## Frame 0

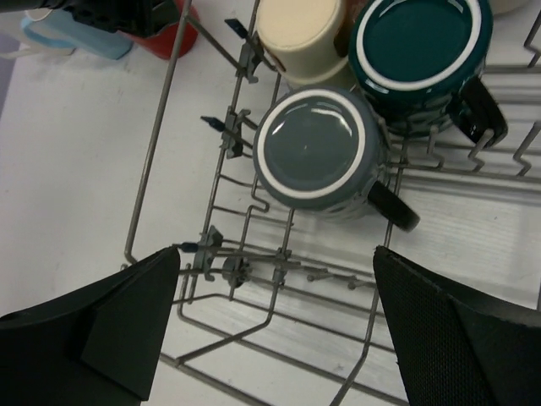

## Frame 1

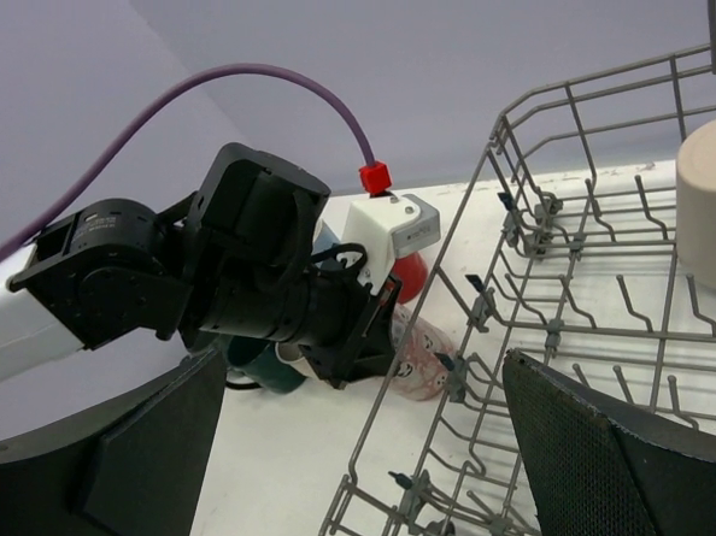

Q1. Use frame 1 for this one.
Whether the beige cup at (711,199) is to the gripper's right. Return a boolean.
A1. true

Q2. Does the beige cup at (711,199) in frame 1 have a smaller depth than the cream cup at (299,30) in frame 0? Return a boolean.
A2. false

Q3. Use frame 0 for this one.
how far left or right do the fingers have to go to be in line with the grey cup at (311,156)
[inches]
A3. right 0.9 inches

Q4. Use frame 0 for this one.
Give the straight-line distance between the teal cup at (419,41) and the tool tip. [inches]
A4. about 6.0 inches

